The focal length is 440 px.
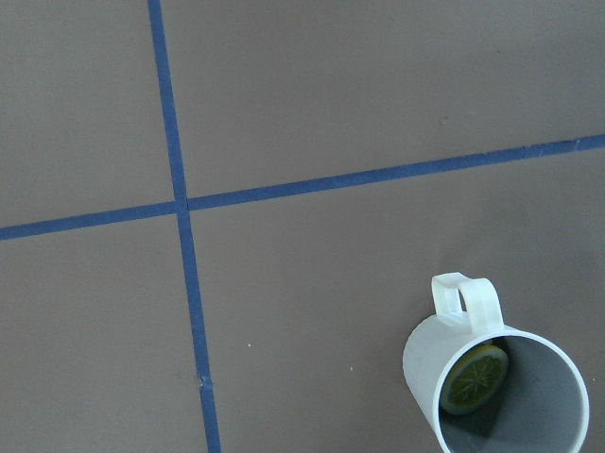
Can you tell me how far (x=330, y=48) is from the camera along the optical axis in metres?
0.342

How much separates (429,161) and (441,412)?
0.184 m

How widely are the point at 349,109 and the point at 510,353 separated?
0.212 metres

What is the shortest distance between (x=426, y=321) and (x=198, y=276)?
0.173 metres

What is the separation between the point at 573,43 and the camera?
33.8 cm

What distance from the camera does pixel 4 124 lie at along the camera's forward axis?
13.51 inches

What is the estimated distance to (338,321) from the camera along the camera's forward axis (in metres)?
0.332

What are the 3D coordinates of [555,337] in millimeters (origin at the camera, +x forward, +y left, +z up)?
(329, -189, -81)

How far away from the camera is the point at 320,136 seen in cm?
33.9

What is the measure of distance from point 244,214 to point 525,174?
0.709 ft

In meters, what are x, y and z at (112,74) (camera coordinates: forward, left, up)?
(0.343, 0.148, 0.121)

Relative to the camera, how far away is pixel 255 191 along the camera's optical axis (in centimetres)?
33.7

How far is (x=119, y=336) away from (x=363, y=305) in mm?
187

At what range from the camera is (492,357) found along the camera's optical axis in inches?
11.82

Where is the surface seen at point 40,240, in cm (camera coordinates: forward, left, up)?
(33.8, 20.3, -0.9)

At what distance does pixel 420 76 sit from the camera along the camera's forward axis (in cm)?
33.9

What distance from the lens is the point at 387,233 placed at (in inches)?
13.17

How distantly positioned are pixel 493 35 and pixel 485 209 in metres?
0.136
